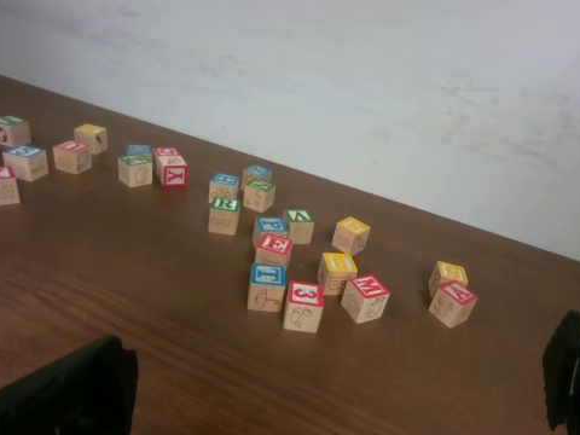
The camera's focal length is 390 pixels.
The breadth of the block at (305, 302) is about 30 millimeters.
The blue-faced cube at (25, 157) lies at roughly 441 millimeters from the camera.
From where the picture was taken, the block at (305, 302) is about 328 millimeters away.
